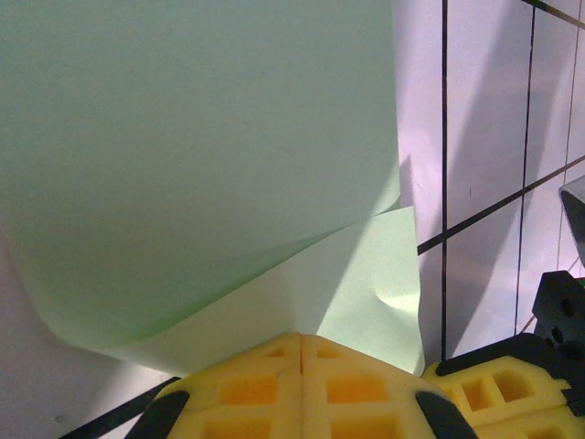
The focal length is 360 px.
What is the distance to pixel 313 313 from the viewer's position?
9.7 cm

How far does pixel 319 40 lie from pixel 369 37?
0.021 m

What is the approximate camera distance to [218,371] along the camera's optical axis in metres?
0.071

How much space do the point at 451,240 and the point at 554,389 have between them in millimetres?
62

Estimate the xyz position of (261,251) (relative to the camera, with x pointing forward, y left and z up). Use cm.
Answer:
(8.5, 0.7, -0.7)

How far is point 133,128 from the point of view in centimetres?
6.3

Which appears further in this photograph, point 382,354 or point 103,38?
point 382,354

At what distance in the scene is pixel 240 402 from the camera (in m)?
0.070

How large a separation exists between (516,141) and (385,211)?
0.418 feet

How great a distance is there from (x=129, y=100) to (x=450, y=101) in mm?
120

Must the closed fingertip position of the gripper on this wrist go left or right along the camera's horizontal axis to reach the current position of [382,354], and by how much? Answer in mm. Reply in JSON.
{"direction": "right", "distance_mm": 28}

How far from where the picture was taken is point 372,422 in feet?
0.193

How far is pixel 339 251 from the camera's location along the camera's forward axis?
10.1 cm

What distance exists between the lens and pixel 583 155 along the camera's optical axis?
0.313 metres

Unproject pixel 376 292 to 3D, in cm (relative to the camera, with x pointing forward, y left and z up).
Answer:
(11.3, -2.7, -2.2)

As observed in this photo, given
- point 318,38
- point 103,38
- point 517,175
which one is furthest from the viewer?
point 517,175

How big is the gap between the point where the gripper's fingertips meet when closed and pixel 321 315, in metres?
0.012

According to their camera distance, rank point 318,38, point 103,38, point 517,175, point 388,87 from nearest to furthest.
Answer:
1. point 103,38
2. point 318,38
3. point 388,87
4. point 517,175

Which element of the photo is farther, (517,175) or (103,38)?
(517,175)

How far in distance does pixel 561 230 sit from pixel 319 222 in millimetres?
287

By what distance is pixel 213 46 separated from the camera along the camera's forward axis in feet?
0.233

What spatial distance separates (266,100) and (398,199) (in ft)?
0.197

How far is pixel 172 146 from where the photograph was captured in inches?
2.67

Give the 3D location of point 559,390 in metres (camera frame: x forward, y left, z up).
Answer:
(0.111, -0.084, -0.053)

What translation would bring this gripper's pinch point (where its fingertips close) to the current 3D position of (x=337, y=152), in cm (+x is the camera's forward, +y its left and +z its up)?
(0.5, -1.1, 5.3)

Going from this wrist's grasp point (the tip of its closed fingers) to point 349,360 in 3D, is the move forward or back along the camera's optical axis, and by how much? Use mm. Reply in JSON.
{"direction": "back", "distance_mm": 18}

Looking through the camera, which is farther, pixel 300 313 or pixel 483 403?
pixel 483 403
